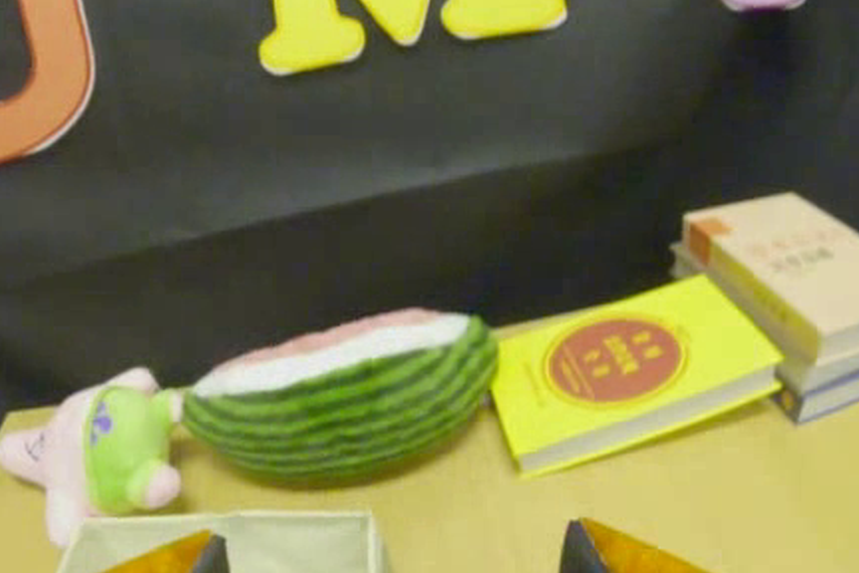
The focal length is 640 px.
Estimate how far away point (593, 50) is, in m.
0.674
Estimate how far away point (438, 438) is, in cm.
55.8
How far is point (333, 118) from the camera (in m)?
0.668
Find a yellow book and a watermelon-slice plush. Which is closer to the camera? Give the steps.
Yellow book: at (627, 367), depth ≈ 57.4 cm
Watermelon-slice plush: at (344, 394), depth ≈ 50.6 cm
Compare the depths: 50.6 < 57.4
Answer: watermelon-slice plush
